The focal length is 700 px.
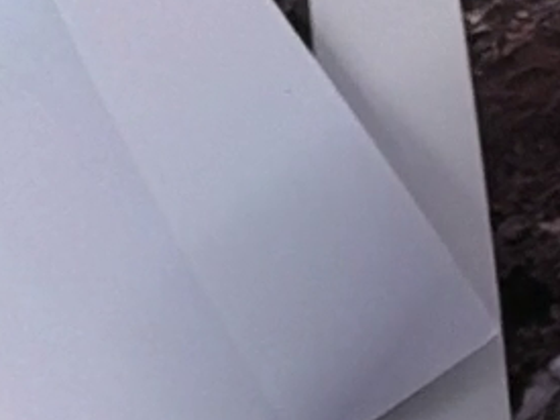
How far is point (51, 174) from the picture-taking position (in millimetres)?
141

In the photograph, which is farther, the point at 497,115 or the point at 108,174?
the point at 108,174

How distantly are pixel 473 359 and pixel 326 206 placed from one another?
0.033 m

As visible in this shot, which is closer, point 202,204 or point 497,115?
point 497,115

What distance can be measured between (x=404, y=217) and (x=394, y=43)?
2.8cm

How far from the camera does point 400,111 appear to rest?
4.24 inches

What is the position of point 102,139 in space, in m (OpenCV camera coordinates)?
(-0.035, -0.014, 0.135)

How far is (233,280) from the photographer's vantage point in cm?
11.7

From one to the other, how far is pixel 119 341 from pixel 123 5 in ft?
0.218

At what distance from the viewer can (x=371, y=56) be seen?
111mm

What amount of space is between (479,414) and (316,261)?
0.035 m

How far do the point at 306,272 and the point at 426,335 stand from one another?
22 mm

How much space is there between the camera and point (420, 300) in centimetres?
10.1

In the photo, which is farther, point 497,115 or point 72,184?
point 72,184

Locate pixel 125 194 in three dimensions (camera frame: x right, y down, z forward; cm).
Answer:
(-2.9, -0.3, 13.0)

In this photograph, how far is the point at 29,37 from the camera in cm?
15.0

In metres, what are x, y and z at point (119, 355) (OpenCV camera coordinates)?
(-0.031, 0.026, 0.127)

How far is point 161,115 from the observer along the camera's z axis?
12.9 centimetres

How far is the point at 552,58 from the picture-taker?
0.321 feet

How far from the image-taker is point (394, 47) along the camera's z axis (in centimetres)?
10.9

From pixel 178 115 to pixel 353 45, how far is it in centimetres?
3.5
